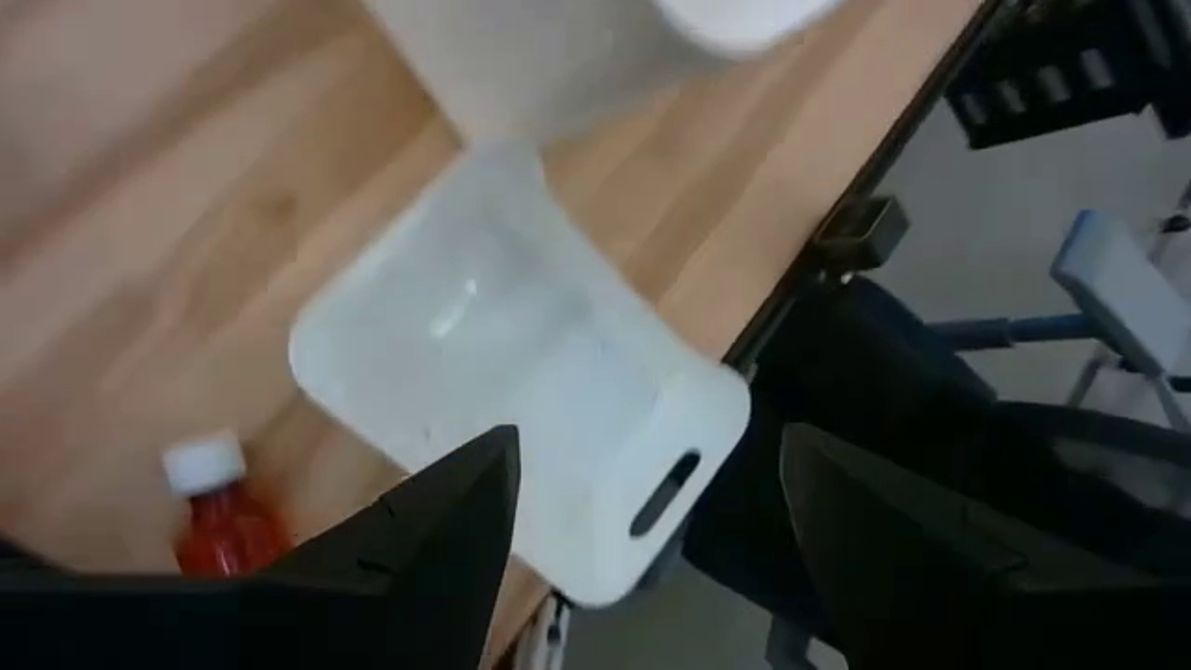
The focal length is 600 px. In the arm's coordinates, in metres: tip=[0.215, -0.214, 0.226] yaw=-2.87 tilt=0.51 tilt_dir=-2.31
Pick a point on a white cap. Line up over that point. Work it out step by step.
White cap: at (205, 464)
Where the gripper would land: (433, 343)
Gap right in the image ~ -0.106 m
Gap up in the image ~ -0.049 m
Image right, in the arm's axes = (cos(yaw), sin(yaw)) = (cos(-2.87), sin(-2.87)) = (-0.963, -0.268)
Image up, in the arm's axes = (-sin(yaw), cos(yaw)) = (0.268, -0.963)
Move = gap right * image right + gap up * image up = -0.106 * (-0.963, -0.268) + (-0.049) * (0.268, -0.963) = (0.089, 0.076) m
New position = tip + move = (0.215, -0.214) + (0.089, 0.076) = (0.304, -0.138) m
Length of the move = sqrt(0.089**2 + 0.076**2) = 0.117 m
Lined up before moving (within 0.02 m)? 0.117 >= 0.02, so no
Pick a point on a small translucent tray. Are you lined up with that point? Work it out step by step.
Small translucent tray: at (531, 380)
Where the gripper would land: (433, 343)
Gap right in the image ~ 0.054 m
Gap up in the image ~ -0.023 m
Image right, in the arm's axes = (cos(yaw), sin(yaw)) = (cos(-2.87), sin(-2.87)) = (-0.963, -0.268)
Image up, in the arm's axes = (-sin(yaw), cos(yaw)) = (0.268, -0.963)
Move = gap right * image right + gap up * image up = 0.054 * (-0.963, -0.268) + (-0.023) * (0.268, -0.963) = (-0.058, 0.008) m
New position = tip + move = (0.215, -0.214) + (-0.058, 0.008) = (0.157, -0.206) m
Length of the move = sqrt((-0.058)**2 + 0.008**2) = 0.059 m
Lined up (within 0.02 m)? 0.059 >= 0.02, so no
